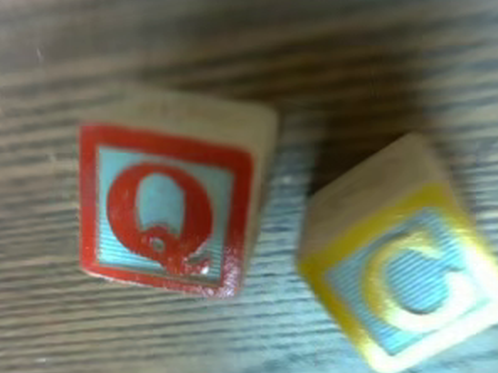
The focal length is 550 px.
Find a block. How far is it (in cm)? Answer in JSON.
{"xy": [402, 273], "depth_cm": 9.5}
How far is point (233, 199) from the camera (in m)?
0.092
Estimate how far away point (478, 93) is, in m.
0.111
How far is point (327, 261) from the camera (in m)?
0.096
